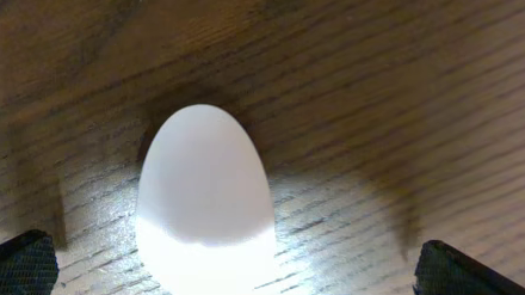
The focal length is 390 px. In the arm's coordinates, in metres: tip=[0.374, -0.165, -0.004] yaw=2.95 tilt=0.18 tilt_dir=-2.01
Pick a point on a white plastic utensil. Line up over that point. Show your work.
White plastic utensil: at (205, 235)
Where the gripper would land: (231, 264)
Error right in the image ≈ -0.007 m
Error up in the image ≈ 0.008 m
Image right, in the arm's axes = (cos(yaw), sin(yaw)) = (cos(2.95), sin(2.95)) = (-0.982, 0.190)
Image up, in the arm's axes = (-sin(yaw), cos(yaw)) = (-0.190, -0.982)
Move = error right × image right + error up × image up = -0.007 × (-0.982, 0.190) + 0.008 × (-0.190, -0.982) = (0.005, -0.009) m
Goal = tip + move = (0.374, -0.165) + (0.005, -0.009) = (0.379, -0.174) m
Distance to move = √(0.005² + (-0.009)²) = 0.010 m
Already lined up (within 0.02 m)? 0.010 < 0.02, so yes
